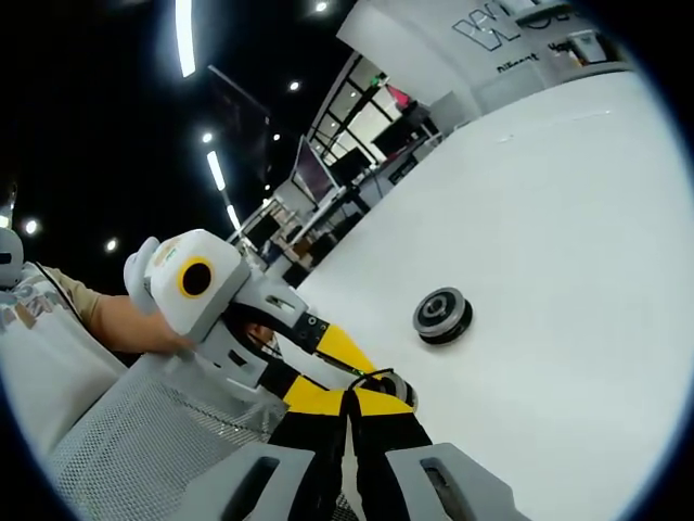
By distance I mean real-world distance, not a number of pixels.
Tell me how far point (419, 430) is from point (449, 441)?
54 mm

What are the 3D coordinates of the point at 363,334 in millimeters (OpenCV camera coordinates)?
(14, 62, 232)

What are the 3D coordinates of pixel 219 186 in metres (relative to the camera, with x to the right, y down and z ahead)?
(-1.969, -1.338, 2.869)

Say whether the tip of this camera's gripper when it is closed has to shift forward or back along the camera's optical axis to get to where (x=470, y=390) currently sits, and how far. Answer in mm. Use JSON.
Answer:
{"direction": "back", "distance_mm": 19}

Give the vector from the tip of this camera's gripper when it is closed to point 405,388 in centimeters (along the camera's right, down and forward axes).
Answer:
(3.0, 0.8, 0.0)

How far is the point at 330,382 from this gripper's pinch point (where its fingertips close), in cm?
9.6

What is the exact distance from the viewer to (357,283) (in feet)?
1.140

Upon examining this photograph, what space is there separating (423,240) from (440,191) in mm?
161

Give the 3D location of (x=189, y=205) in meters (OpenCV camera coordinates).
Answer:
(-2.500, -1.074, 2.806)

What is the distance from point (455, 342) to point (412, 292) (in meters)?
0.091

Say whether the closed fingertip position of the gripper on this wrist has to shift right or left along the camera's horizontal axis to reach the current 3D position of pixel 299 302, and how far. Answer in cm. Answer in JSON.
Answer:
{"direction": "left", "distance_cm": 4.0}

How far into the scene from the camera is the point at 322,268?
593 millimetres

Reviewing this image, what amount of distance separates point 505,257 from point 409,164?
2182 mm

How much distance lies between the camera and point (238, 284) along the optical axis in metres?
0.158

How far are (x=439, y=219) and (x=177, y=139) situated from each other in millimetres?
2701

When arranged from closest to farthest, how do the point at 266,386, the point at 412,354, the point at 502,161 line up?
the point at 266,386
the point at 412,354
the point at 502,161

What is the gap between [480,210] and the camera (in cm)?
23.9

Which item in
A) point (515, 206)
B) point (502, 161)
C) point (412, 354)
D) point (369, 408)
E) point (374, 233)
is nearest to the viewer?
point (369, 408)

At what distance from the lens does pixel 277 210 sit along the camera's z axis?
4268mm

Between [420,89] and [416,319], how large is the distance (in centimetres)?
247.6

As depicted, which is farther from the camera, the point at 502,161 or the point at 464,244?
the point at 502,161

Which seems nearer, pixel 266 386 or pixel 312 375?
pixel 266 386

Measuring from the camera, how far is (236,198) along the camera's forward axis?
3.798 meters

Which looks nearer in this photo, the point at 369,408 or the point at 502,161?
the point at 369,408

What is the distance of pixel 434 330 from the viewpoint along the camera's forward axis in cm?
14.2

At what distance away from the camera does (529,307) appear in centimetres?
11.2

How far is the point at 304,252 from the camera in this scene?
376.6cm
